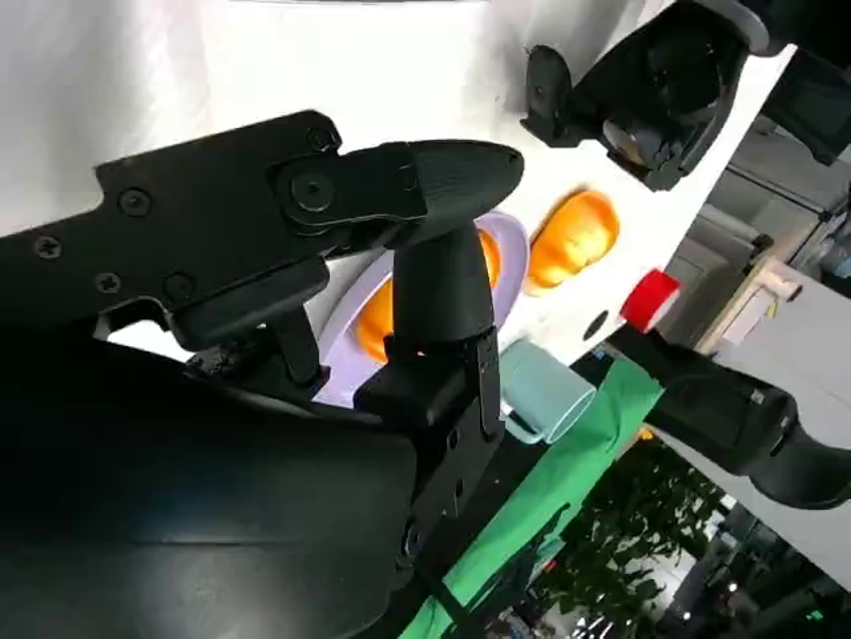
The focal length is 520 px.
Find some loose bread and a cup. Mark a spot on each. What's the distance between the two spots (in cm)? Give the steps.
Loose bread: at (573, 240), depth ≈ 43.0 cm
Cup: at (545, 393), depth ≈ 55.1 cm
Difference across the image ≈ 14.2 cm
Depth difference = 55.1 − 43.0 = 12.1 cm
Straight-line distance = √(difference across the image² + depth difference²) = √(14.2² + 12.1²) = 18.7 cm
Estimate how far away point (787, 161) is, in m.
2.100
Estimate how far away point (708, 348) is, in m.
2.108
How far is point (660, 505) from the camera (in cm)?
361.4
